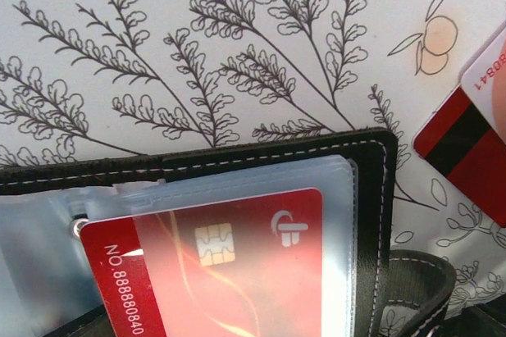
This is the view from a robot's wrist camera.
**Question:** Is advancing the gripper 30 millimeters too little to take its fingertips up to the black card holder near (366,147)?
**Answer:** no

**Question:** On the screen, to get to the red card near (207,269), which vertical direction does the black card holder near (366,147) need to take?
**Answer:** down

**Question:** Could you check whether the gripper is right or left of the black card holder near (366,147) in this image?
**Answer:** left

**Question:** From the viewpoint of the camera, is the black card holder near (366,147) to the right or left of the red card?
**Answer:** right

